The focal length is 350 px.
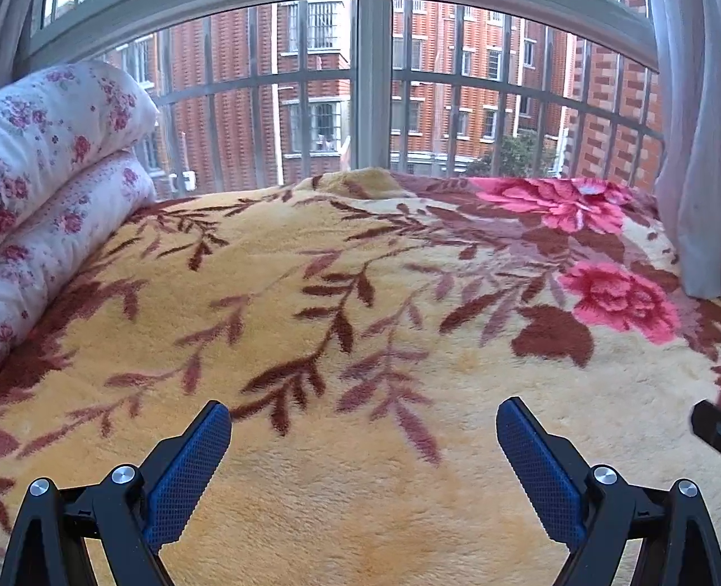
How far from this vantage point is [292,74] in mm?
616

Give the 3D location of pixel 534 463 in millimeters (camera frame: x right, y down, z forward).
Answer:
(49, 47, 79)

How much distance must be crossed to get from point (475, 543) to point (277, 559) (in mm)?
99

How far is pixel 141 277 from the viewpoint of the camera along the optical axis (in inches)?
13.90

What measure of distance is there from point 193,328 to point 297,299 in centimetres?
10.5

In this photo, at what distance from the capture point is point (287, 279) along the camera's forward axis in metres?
0.357

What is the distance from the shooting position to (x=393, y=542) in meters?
0.137

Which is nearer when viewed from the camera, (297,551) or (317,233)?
(297,551)

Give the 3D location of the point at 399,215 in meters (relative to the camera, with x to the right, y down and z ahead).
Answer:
(0.057, -0.114, 0.497)

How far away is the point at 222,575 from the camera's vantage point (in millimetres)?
114

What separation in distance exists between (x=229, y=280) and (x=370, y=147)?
1.267 feet

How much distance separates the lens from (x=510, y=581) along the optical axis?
0.109 m

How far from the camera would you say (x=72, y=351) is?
0.838 feet

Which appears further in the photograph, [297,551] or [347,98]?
[347,98]

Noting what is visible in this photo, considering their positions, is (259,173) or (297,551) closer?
(297,551)

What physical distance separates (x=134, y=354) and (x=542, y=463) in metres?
0.313

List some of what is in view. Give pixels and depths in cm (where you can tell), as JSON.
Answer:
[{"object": "barred window", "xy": [369, 88]}, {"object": "folded white floral quilt", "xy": [17, 216]}, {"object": "small pale scrap", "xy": [590, 190], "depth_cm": 59.3}, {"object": "yellow plush blanket", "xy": [363, 535], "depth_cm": 14.1}]

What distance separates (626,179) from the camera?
694 millimetres
